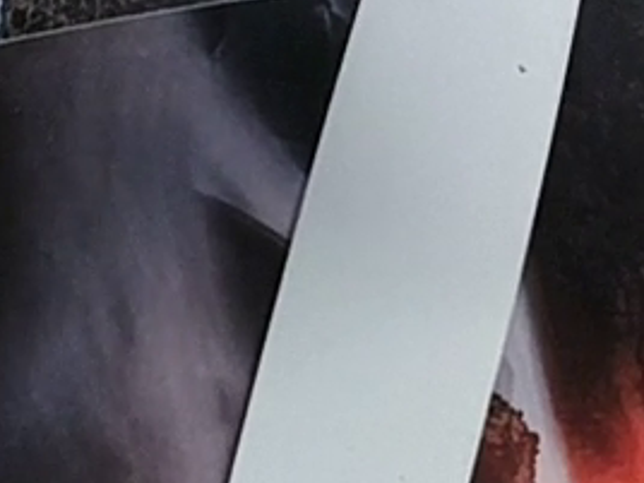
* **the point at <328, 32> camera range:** 165 mm
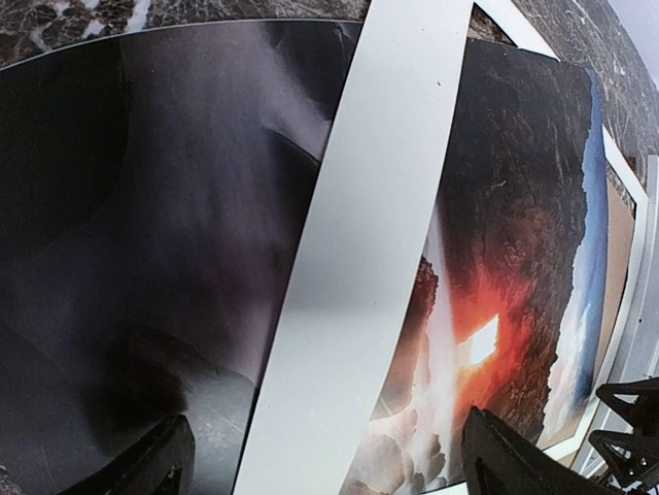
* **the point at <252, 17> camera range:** 98 mm
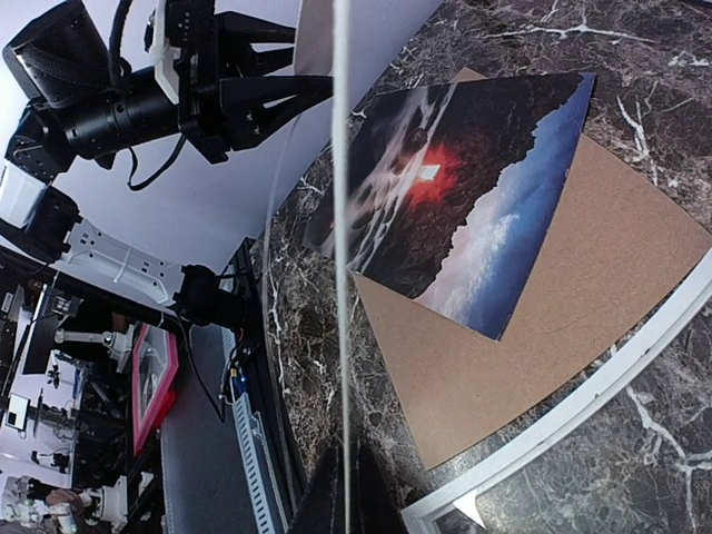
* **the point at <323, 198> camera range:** 618 mm
